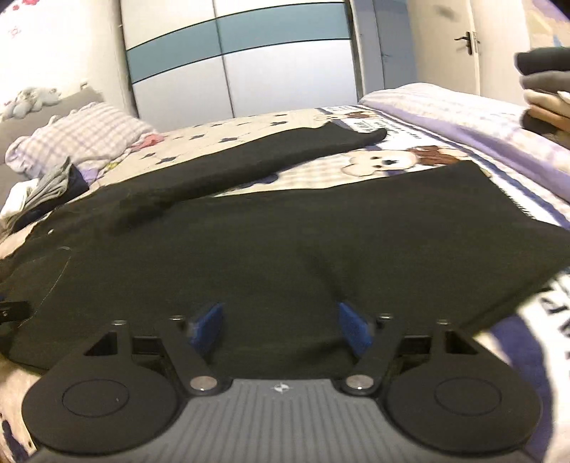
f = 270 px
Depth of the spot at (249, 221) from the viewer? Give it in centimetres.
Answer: 26.1 centimeters.
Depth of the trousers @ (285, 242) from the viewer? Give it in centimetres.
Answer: 22.1 centimeters.
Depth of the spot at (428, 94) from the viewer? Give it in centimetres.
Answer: 73.4 centimeters.
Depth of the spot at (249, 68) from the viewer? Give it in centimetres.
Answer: 150.1 centimeters.
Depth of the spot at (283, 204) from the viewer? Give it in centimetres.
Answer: 28.1 centimeters.
